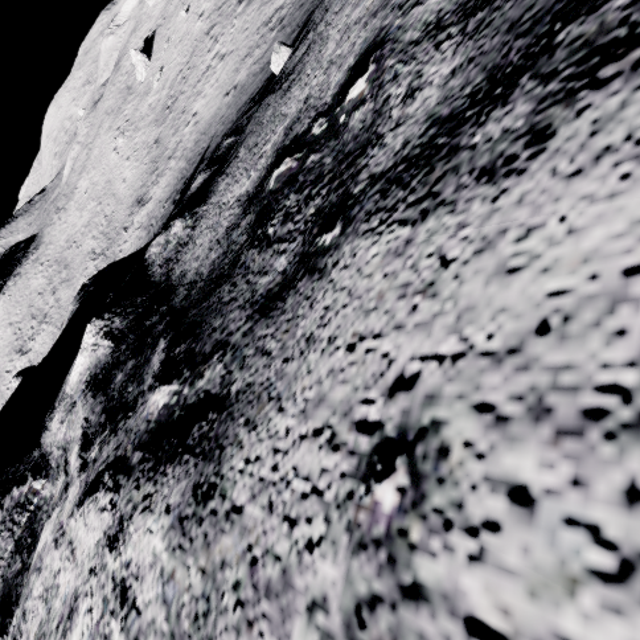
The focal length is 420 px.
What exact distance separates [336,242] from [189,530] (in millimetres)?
1025

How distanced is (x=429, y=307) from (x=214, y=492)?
2.80 feet

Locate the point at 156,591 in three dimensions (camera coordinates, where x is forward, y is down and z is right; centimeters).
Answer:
(126, 83, -49)

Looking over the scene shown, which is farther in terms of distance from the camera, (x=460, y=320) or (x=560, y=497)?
(x=460, y=320)

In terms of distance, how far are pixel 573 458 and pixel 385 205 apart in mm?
916

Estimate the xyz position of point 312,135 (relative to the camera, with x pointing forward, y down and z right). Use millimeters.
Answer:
(2227, -940, -33)

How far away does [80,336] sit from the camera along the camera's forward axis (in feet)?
19.2

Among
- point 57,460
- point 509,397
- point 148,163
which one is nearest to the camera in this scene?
point 509,397

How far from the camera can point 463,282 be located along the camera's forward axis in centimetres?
86

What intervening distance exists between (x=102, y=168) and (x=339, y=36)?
205 feet

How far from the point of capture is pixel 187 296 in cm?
275

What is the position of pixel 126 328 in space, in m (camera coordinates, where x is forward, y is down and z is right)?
(3.52, 0.08, -1.58)

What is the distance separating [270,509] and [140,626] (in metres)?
0.65

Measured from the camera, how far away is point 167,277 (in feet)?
12.0

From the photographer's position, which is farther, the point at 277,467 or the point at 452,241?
the point at 277,467

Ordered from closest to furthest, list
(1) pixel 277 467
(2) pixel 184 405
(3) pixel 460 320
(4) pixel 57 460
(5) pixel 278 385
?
(3) pixel 460 320, (1) pixel 277 467, (5) pixel 278 385, (2) pixel 184 405, (4) pixel 57 460

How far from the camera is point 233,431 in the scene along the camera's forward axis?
1374mm

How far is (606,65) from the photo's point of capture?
0.83 metres

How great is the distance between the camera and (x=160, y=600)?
1226 millimetres

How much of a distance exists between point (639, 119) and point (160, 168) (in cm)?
4302

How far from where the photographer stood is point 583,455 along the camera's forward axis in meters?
0.54

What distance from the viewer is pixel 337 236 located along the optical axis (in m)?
1.47

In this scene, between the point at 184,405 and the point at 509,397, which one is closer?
the point at 509,397
